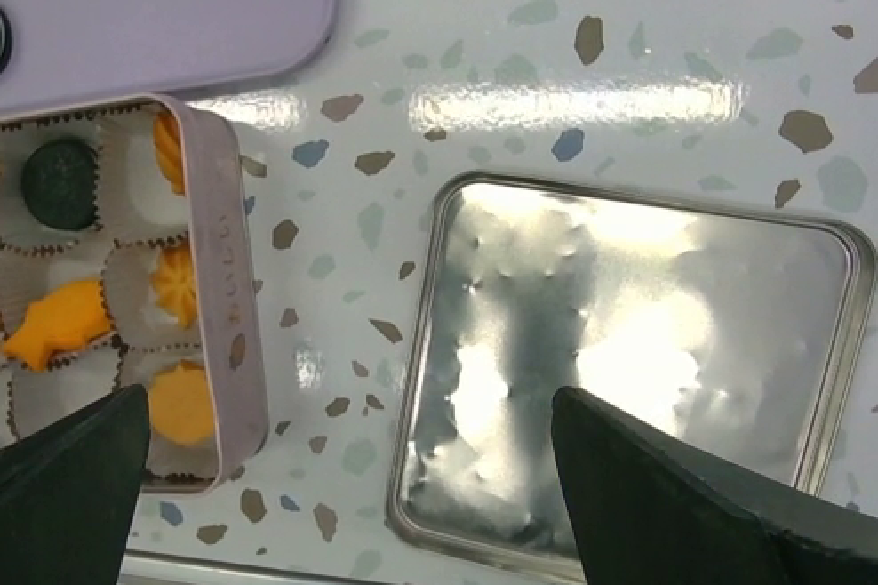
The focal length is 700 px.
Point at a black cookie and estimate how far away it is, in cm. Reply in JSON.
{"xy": [59, 175], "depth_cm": 35.3}
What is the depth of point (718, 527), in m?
0.082
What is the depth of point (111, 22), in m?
0.353
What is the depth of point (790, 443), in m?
0.309
